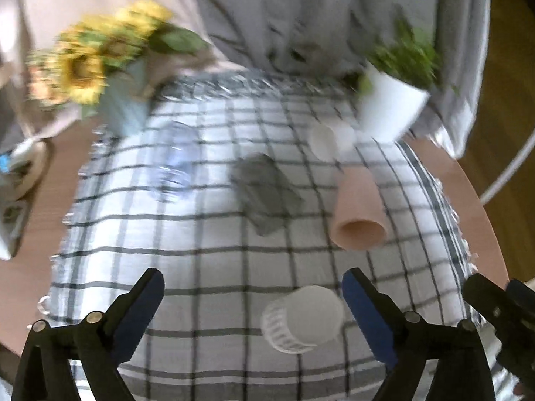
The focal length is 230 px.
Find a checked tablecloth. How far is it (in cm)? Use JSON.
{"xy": [200, 252], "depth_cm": 28.8}
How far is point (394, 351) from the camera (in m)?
0.053
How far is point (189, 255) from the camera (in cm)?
28.5
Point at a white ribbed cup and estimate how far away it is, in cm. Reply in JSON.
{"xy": [302, 320], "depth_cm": 16.1}
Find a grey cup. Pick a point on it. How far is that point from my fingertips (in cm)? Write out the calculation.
Where the fingertips would meet: pixel (252, 265), depth ≈ 13.1 cm
Grey cup: pixel (265, 192), depth ≈ 30.6 cm
Forward = object depth - fingertip depth = 30.6 - 13.1 = 17.5 cm
Right of the fingertips ≈ 1.7 cm
Down from the fingertips ≈ -5.3 cm
Total distance = √(forward² + right² + down²) = √(17.5² + 1.7² + (-5.3)²) = 18.4 cm
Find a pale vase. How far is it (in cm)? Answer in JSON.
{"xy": [125, 102], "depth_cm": 34.4}
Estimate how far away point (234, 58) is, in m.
0.489
